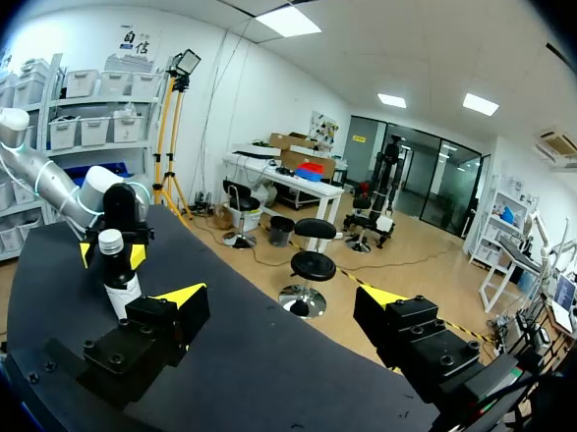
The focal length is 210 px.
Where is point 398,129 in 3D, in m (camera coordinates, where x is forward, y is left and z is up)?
(4.107, -2.611, 2.067)

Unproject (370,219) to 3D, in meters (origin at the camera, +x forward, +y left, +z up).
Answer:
(2.576, -1.071, -0.042)

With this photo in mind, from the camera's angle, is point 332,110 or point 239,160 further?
point 332,110

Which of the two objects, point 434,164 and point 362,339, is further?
point 434,164

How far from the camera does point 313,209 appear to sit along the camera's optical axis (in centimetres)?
341.3

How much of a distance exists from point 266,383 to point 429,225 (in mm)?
4973

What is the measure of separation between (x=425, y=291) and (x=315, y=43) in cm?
320.4

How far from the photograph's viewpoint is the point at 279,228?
2.12 metres

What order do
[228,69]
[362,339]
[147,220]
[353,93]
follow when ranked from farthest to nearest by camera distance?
1. [353,93]
2. [228,69]
3. [362,339]
4. [147,220]

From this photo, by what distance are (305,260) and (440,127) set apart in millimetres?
4520

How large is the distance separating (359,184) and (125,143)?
4938 millimetres

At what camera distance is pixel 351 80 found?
9.644 feet

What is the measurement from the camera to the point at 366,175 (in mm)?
4903

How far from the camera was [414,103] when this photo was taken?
2925mm

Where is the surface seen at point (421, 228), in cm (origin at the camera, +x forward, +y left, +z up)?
(365.9, -275.0, -24.1)

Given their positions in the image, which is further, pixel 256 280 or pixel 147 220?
pixel 256 280

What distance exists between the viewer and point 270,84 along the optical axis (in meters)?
2.67

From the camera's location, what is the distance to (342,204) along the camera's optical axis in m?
3.99

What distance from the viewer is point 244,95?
2432 millimetres

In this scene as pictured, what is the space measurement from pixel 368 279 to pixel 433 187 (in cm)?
345.9

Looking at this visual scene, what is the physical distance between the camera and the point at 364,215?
9.217ft

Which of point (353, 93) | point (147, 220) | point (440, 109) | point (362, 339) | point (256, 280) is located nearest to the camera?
point (147, 220)

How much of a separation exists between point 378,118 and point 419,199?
2186 mm
